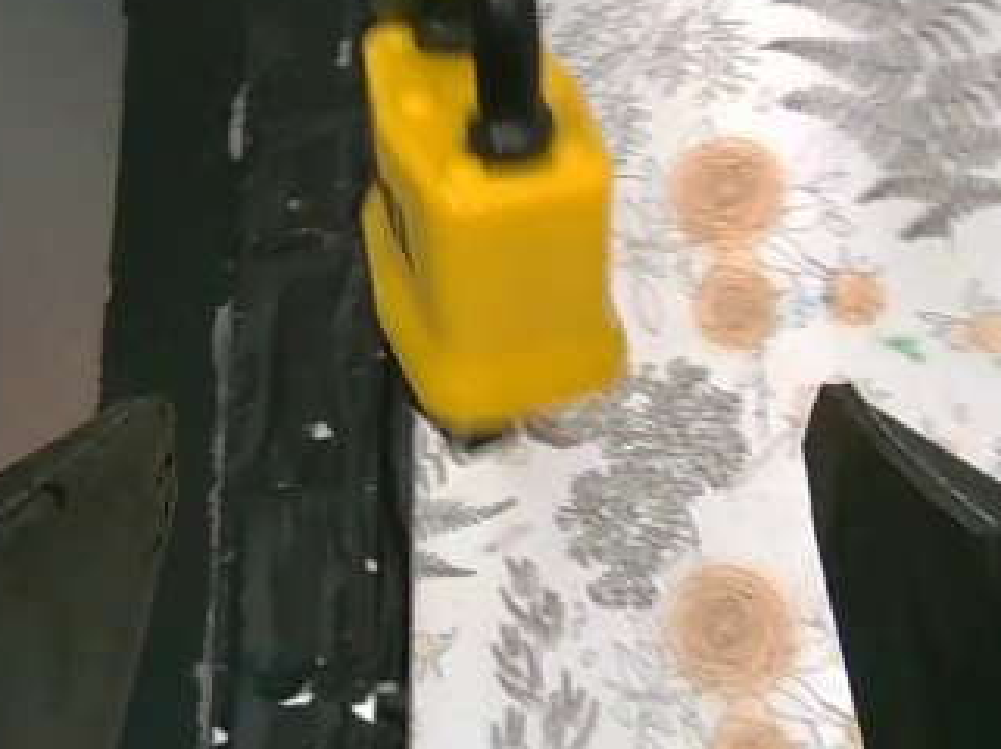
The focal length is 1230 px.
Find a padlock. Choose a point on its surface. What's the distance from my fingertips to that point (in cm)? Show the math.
Where the fingertips would meet: at (491, 424), depth ~ 14.9 cm
Padlock: at (491, 198), depth ~ 13.8 cm
Forward = object depth - fingertip depth = 13.8 - 14.9 = -1.1 cm
Right of the fingertips ~ 0.0 cm
Down from the fingertips ~ -2.7 cm
Straight-line distance = sqrt(forward**2 + right**2 + down**2) = sqrt((-1.1)**2 + 0.0**2 + (-2.7)**2) = 2.9 cm
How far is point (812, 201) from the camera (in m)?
0.420
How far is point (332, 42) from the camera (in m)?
0.493
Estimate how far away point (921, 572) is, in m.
0.112
